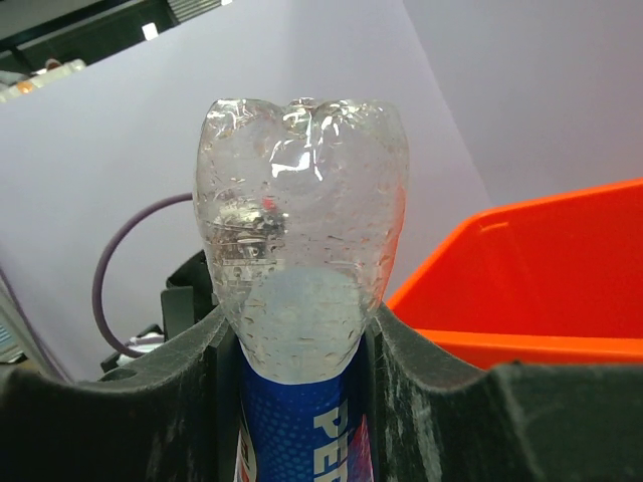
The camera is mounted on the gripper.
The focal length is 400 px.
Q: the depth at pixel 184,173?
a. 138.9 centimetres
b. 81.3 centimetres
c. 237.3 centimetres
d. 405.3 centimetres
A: b.
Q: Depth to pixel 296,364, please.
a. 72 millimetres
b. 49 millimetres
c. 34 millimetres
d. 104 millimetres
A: d.
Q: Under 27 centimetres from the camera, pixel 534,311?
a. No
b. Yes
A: a.
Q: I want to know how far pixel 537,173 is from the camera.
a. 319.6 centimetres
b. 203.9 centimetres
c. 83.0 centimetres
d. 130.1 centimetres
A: c.
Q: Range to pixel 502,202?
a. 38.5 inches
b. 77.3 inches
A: a.
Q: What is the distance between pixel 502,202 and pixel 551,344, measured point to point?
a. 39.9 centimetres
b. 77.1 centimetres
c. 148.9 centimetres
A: b.
